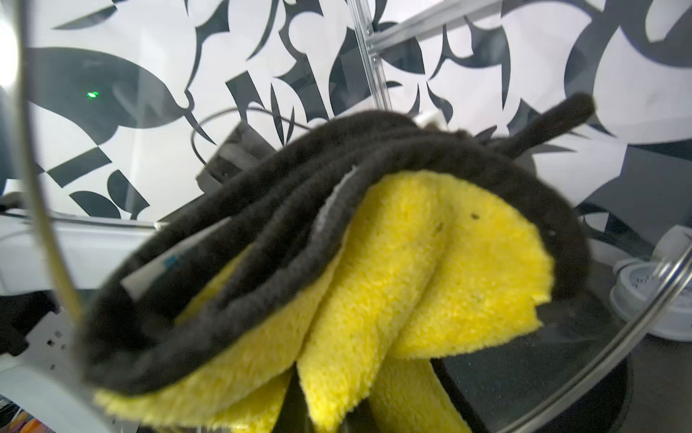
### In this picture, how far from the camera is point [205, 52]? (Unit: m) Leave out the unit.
0.500

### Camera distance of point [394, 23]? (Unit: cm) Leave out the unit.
54.4

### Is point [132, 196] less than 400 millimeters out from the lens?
nope

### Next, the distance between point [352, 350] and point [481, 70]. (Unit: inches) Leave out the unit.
21.5

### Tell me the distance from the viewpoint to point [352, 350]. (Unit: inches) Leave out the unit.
2.4

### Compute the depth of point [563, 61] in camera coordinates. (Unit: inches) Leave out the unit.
13.6

